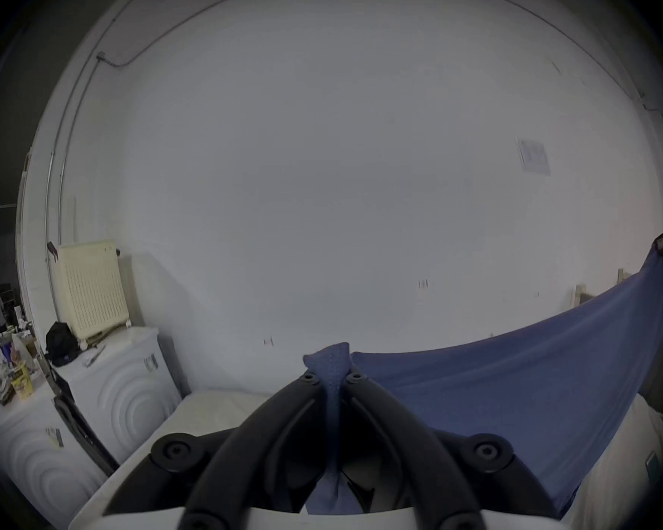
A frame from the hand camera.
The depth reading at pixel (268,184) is 0.778 metres.
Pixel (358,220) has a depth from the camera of 0.760 metres.
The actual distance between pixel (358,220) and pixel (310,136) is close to 0.380 metres.
